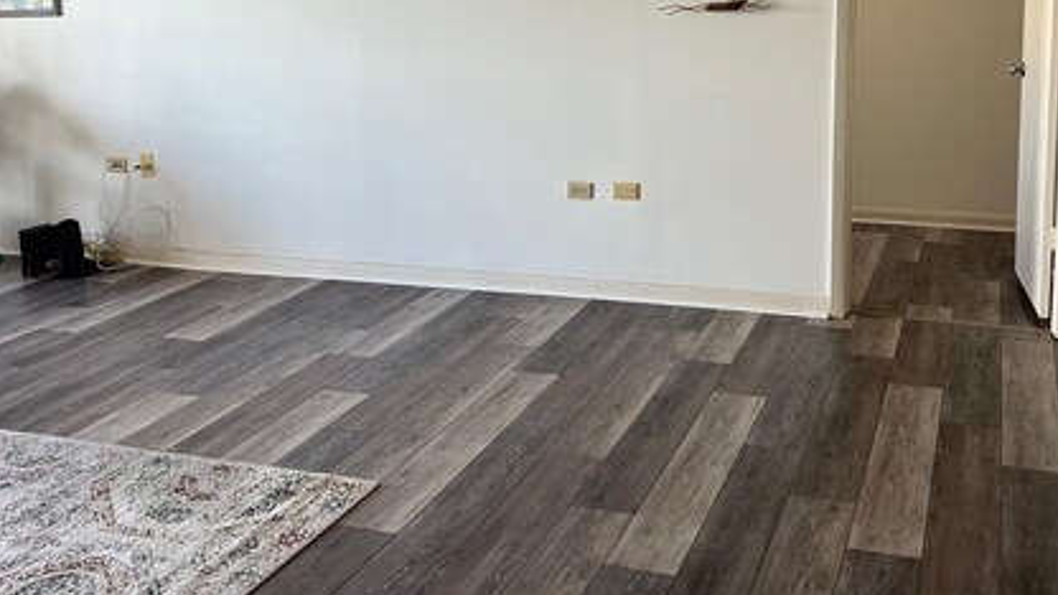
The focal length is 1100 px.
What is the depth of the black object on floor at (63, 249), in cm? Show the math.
Endpoints: (19, 266), (99, 266)
Physical size: about 37.8 cm
Apparent size = 99 - 19 = 80 px
Distance from the camera = focal length * physical size / apparent size = 1100 * 37.8 / 80 = 519.8 cm
